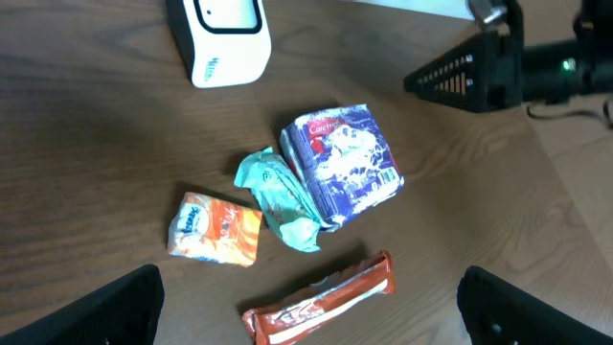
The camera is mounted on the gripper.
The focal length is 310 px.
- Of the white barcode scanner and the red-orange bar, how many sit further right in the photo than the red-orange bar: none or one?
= none
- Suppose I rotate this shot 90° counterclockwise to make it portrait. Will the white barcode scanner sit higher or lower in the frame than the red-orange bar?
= lower
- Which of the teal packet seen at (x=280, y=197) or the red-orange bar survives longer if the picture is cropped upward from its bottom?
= the teal packet
